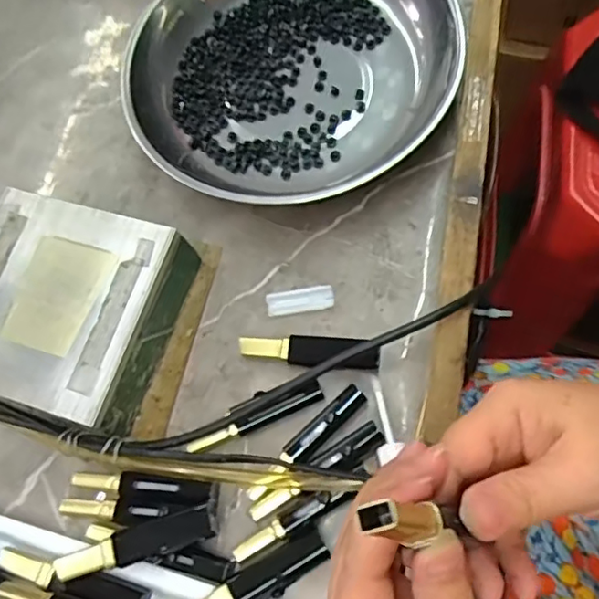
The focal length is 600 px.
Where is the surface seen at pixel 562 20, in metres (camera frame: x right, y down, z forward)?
(0.324, -0.343, 0.734)

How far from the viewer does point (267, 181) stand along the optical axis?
406 millimetres

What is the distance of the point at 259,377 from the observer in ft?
1.186

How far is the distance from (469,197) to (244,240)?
0.146 m

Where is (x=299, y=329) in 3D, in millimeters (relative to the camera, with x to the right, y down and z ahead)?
(0, 18, 370)

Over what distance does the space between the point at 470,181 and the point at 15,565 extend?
0.343 metres

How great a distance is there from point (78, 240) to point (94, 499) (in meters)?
0.150

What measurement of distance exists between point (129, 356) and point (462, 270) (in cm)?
19.5

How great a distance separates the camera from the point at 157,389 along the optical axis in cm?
36.8

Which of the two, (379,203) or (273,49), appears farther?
(273,49)

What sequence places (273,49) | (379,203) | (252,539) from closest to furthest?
(252,539)
(379,203)
(273,49)

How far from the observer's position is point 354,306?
0.368 metres

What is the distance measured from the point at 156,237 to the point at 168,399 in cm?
9.9

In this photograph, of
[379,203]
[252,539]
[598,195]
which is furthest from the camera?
[598,195]

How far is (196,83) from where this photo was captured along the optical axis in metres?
0.443

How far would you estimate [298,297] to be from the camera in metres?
0.373

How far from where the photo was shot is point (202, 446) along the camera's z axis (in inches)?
13.36

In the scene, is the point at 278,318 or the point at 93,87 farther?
the point at 93,87

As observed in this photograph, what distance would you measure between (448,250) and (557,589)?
0.196 meters

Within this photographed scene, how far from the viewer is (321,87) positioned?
430 millimetres

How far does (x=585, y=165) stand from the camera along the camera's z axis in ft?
1.858

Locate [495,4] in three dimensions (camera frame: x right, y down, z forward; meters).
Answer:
(0.130, -0.197, 0.398)

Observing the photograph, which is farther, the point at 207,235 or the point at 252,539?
the point at 207,235
